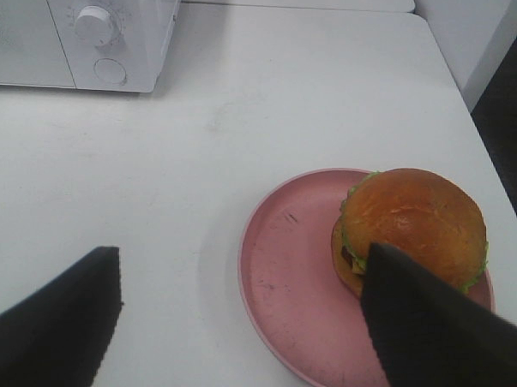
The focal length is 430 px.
In the photo, does the pink plate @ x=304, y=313 appear to the left of the hand?
(1) Yes
(2) No
Answer:
(2) No
According to the camera on the gripper, do we move up or down to point at the small round button @ x=97, y=27?
(1) down
(2) up
Answer:
(2) up
How far in front of the end effector tip, along its axis, is the small round button @ x=97, y=27?
(1) 36.0cm
(2) 72.3cm
(3) 51.0cm
Answer:
(1) 36.0cm
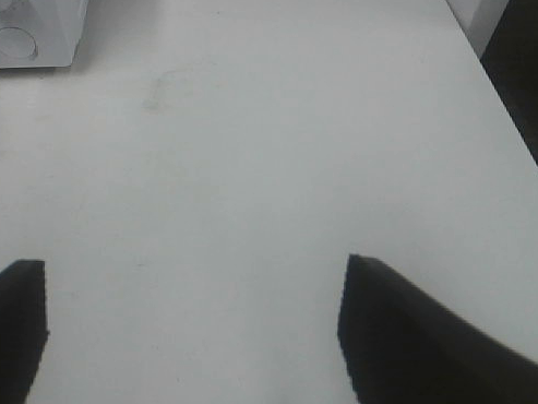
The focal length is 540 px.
In the photo, does the small round button @ x=14, y=43 appear to the left of the hand?
(1) No
(2) Yes
Answer:
(2) Yes
How far in front of the end effector tip, along its axis, is the small round button @ x=14, y=43?
(1) 39.9cm
(2) 19.7cm
(3) 9.7cm
(4) 4.8cm
Answer:
(1) 39.9cm
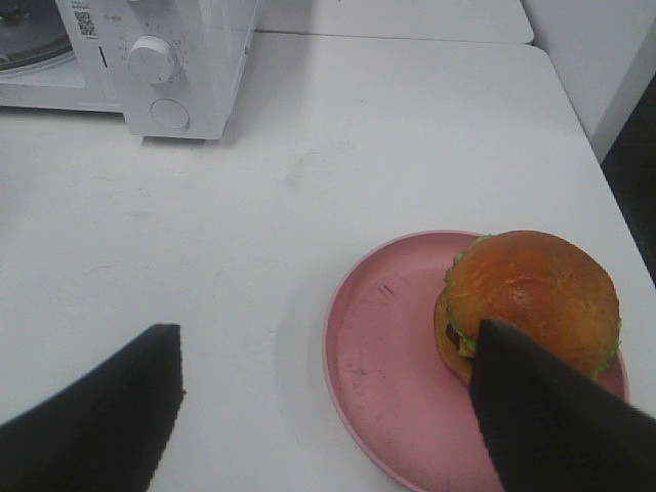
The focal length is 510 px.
In the photo, does the burger appear to the left of the hand?
(1) Yes
(2) No
Answer:
(2) No
How far in front of the end effector tip, along its axis, is the small round button @ x=169, y=113?
(1) 23.0cm
(2) 40.4cm
Answer:
(2) 40.4cm
